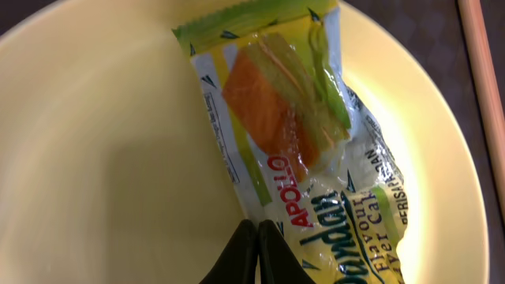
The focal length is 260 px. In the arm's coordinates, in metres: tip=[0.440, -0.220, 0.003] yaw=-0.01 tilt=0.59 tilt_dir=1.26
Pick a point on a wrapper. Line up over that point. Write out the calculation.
Wrapper: pixel (316, 177)
Where the gripper would land: (251, 233)
Offset right in the picture ≈ 0.019 m
Offset up in the picture ≈ 0.021 m
Picture right, in the arm's axes = (cos(yaw), sin(yaw)) = (cos(-0.01), sin(-0.01)) = (1.000, -0.010)
Picture up, in the arm's axes = (-sin(yaw), cos(yaw)) = (0.010, 1.000)
Move = offset right × picture right + offset up × picture up = 0.019 × (1.000, -0.010) + 0.021 × (0.010, 1.000) = (0.019, 0.021) m
Target = tip + move = (0.440, -0.220) + (0.019, 0.021) = (0.459, -0.199) m
Distance to move = √(0.019² + 0.021²) = 0.028 m
Already lined up (within 0.02 m)? 0.028 ≥ 0.02, so no
